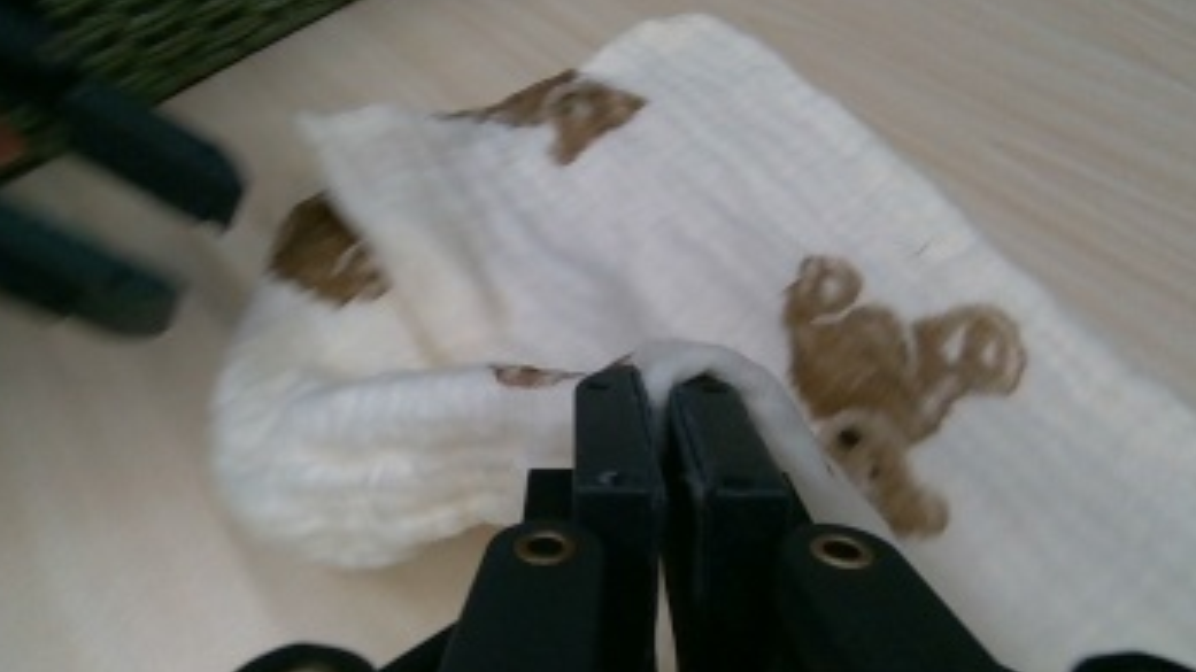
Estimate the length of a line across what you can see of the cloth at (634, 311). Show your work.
Real span: about 24.8 cm
Endpoints: (276, 247), (1192, 411)
Span in pixels = sqrt((1192 - 276)^2 + (411 - 247)^2) = 931 px
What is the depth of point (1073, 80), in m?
0.241
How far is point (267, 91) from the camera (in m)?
0.285
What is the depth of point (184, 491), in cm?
19.9
